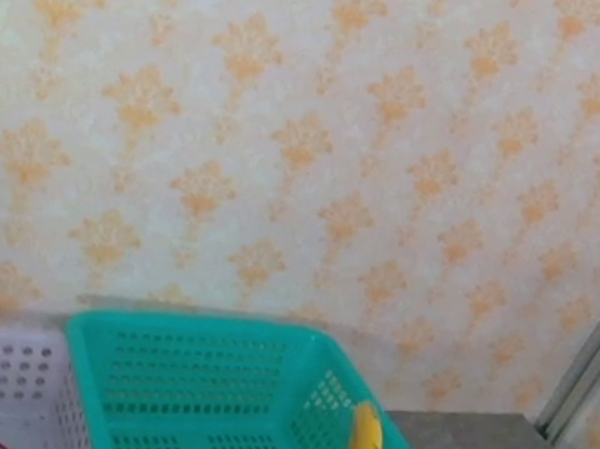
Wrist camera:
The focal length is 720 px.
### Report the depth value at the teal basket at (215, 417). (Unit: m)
0.684

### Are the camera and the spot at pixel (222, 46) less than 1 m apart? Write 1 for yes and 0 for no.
1

